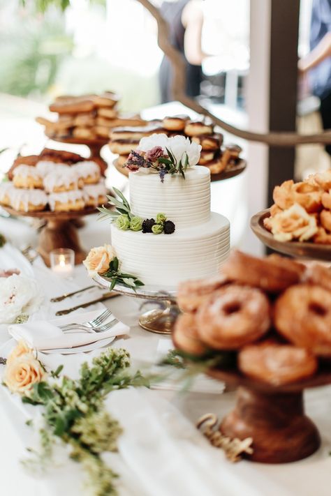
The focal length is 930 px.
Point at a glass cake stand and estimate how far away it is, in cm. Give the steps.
Pixel: (151, 296)
Edges: (97, 274), (175, 320)
Span in the image = √((175 - 97)² + (320 - 274)²) = 91 px
Physical span ≈ 16.5 cm
Depth = focal length × physical span / span in the image = 930 × 16.5 / 91 = 168.6 cm
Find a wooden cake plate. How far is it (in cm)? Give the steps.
Pixel: (213, 176)
Edges: (115, 168), (242, 171)
Span in the image = √((242 - 115)² + (171 - 168)²) = 127 px
Physical span ≈ 27.5 cm
Depth = focal length × physical span / span in the image = 930 × 27.5 / 127 = 201.4 cm
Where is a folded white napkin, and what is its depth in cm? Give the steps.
Pixel: (57, 335)
Edges: (11, 334), (128, 328)
Span in the image = √((128 - 11)² + (334 - 328)²) = 117 px
Physical span ≈ 20.4 cm
Depth = focal length × physical span / span in the image = 930 × 20.4 / 117 = 162.2 cm
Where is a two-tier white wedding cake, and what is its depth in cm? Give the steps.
Pixel: (188, 234)
Edges: (170, 286), (175, 137)
Span in the image = √((175 - 170)² + (286 - 137)²) = 149 px
Physical span ≈ 27.0 cm
Depth = focal length × physical span / span in the image = 930 × 27.0 / 149 = 168.5 cm
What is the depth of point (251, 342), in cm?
124.4
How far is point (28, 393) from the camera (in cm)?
145.5
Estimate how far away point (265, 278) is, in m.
1.260
